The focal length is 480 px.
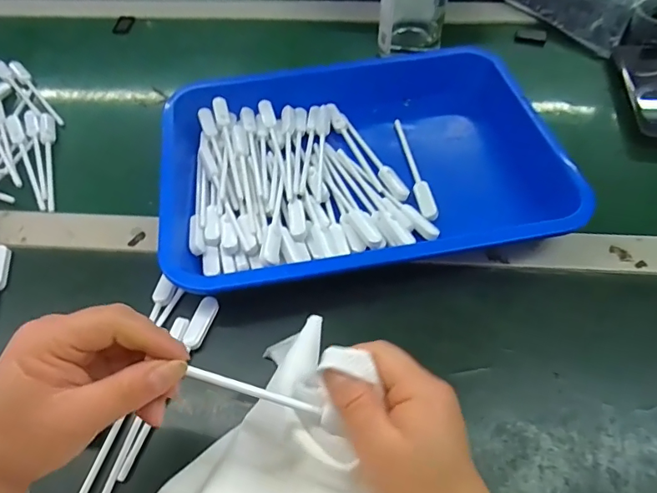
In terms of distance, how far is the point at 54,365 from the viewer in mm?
222

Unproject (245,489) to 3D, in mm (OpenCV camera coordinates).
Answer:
(-48, 141, 278)

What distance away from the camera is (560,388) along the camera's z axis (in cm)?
36.5

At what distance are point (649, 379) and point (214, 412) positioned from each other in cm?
32.6

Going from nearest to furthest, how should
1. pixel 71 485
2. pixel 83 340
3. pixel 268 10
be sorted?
pixel 83 340 → pixel 71 485 → pixel 268 10

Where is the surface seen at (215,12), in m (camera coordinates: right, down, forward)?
(-0.165, -0.340, 0.698)

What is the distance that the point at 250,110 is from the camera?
52.4 centimetres

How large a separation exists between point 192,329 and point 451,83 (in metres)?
0.381

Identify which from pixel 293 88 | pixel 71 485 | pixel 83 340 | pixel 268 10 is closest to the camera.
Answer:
pixel 83 340

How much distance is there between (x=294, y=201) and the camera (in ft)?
1.447

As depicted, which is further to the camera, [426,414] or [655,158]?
[655,158]

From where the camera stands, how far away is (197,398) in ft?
1.183

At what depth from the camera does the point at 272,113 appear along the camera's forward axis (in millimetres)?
520

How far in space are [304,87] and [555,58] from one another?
32.4 cm

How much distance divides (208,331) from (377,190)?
0.201 metres

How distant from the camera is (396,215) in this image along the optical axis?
43.8 cm

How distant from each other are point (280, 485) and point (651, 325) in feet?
1.035

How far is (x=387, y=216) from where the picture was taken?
0.429 meters

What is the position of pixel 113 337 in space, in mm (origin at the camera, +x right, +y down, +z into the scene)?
(-106, 45, 236)

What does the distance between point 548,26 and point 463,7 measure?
11.6 centimetres

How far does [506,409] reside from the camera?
0.358 m

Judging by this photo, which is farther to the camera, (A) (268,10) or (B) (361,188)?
(A) (268,10)

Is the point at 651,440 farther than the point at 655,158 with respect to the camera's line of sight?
No
